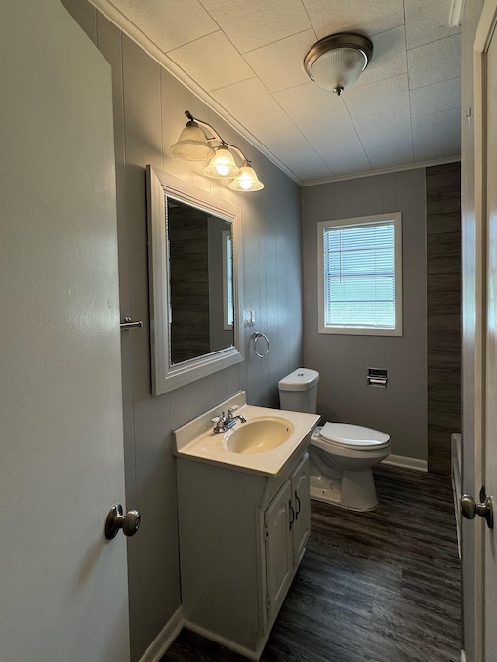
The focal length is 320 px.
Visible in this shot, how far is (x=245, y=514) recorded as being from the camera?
4.70 ft

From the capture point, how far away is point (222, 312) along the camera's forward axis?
1.84m

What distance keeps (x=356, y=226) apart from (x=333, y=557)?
8.08 ft

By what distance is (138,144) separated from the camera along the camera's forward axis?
124 cm

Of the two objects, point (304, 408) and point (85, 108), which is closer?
point (85, 108)

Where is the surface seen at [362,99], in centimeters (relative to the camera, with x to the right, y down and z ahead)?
(63, -128, 164)

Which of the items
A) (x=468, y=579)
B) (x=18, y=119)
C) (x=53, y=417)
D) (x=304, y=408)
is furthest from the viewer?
(x=304, y=408)

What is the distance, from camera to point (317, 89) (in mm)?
1550

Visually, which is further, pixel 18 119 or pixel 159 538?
pixel 159 538

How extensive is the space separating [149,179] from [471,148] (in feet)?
3.77

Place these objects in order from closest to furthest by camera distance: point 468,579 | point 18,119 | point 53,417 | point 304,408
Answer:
point 18,119 → point 53,417 → point 468,579 → point 304,408

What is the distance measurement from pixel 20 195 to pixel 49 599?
0.71 m

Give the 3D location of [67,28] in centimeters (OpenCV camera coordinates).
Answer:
(-38, -65, 64)

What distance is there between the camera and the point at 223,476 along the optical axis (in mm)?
1460

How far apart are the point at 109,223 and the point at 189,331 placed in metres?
0.82

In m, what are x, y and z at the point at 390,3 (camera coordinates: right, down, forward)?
(0.52, -1.21, 1.07)

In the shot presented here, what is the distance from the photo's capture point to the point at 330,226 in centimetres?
293

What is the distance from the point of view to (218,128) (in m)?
1.76

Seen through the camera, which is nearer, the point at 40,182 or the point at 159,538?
the point at 40,182

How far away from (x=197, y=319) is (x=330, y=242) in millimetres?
1873

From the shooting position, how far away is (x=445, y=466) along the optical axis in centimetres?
274

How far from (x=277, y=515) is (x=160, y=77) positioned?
2.03m

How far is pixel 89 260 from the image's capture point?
0.72 meters
